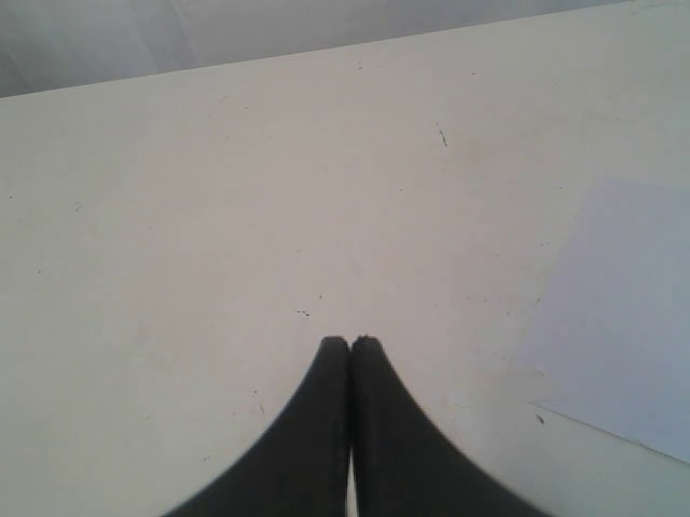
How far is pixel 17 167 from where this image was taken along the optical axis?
1.816 feet

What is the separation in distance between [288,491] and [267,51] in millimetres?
760

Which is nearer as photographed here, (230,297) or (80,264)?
(230,297)

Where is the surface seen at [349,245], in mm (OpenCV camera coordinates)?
(5, 8, 385)

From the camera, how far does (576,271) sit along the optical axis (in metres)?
0.334

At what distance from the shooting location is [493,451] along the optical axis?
0.824 feet

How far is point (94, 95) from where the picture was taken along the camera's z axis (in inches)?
26.51

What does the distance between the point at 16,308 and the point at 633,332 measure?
1.314ft

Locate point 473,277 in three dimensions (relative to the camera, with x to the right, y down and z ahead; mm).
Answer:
(84, 28, 342)

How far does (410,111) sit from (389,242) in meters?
0.198

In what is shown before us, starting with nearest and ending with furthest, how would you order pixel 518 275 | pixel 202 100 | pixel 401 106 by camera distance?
pixel 518 275 < pixel 401 106 < pixel 202 100

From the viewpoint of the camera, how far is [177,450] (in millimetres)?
277

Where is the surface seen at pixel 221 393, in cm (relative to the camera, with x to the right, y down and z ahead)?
(-6.8, 8.9, 30.0)

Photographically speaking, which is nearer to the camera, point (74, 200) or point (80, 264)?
point (80, 264)

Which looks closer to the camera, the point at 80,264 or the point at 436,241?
the point at 436,241

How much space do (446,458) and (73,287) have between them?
0.381 metres

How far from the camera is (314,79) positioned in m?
0.619

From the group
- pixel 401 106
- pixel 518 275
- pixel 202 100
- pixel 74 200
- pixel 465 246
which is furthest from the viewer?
pixel 202 100

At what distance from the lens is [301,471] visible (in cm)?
6.8

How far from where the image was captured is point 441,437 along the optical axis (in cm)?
7.7

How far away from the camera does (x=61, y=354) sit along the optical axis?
0.341 metres

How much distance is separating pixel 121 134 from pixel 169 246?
0.752 ft

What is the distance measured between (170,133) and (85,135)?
0.342 ft
